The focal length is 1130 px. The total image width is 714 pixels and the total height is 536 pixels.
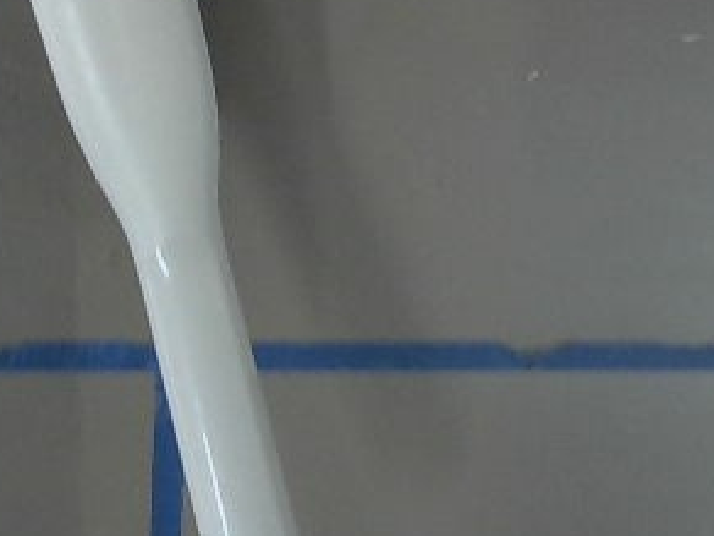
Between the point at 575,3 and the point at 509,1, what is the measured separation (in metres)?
0.020

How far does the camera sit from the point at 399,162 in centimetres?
34.0

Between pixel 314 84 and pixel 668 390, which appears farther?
pixel 668 390

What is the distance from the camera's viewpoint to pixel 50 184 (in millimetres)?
322

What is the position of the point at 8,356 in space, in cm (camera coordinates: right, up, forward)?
(-10.5, -2.7, 33.6)

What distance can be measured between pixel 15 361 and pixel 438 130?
14.5 centimetres

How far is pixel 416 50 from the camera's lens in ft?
1.083

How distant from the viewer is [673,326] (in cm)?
37.4

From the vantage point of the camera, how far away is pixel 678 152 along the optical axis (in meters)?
0.356

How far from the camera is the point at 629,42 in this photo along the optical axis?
0.342 metres

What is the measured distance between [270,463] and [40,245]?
99 mm

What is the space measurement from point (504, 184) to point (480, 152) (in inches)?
0.51

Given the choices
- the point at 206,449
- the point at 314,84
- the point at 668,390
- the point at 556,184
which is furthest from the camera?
the point at 668,390

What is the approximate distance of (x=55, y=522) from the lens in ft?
1.165

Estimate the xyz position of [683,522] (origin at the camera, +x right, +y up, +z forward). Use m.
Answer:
(0.109, -0.085, 0.397)

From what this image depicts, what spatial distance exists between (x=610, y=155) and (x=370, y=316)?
8.8 centimetres

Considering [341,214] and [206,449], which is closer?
[206,449]

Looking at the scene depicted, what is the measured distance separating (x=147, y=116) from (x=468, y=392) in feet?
0.501

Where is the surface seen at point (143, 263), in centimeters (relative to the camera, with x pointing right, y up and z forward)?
(-5.3, 0.1, 27.8)

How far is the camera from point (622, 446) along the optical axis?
0.384 metres

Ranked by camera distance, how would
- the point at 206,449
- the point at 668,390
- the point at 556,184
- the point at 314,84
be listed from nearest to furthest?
the point at 206,449, the point at 314,84, the point at 556,184, the point at 668,390

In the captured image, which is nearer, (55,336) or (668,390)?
(55,336)

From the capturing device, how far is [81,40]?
259mm
